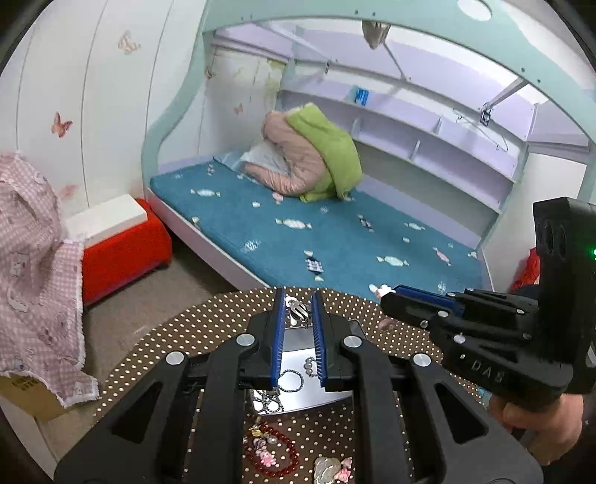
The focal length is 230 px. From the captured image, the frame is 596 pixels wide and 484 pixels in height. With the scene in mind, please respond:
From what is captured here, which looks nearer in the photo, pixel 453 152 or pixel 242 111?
pixel 453 152

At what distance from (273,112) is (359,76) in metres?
0.731

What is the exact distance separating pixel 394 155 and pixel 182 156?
143.1cm

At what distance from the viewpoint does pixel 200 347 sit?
25.3 cm

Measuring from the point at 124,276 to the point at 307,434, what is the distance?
1152 mm

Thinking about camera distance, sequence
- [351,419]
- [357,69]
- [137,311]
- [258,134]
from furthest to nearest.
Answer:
[258,134] > [357,69] > [137,311] > [351,419]

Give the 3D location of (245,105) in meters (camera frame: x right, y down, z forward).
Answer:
(-0.394, -1.004, 1.466)

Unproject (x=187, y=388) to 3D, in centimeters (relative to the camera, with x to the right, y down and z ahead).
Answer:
(-3.8, 5.1, 6.0)

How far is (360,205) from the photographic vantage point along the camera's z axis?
1467 mm

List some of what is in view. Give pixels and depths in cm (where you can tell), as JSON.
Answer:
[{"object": "dotted tabletop", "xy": [209, 328], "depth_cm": 28.0}, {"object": "silver clip", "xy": [300, 311]}]

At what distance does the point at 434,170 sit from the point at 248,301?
1482mm

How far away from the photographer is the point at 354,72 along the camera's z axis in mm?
1334

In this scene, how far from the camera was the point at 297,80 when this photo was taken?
1572mm

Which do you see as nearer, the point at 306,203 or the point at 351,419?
the point at 351,419

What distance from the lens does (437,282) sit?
3.111 feet

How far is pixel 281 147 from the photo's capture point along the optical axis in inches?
50.53

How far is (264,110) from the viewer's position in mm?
1649

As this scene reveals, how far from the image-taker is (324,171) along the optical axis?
1.240 m
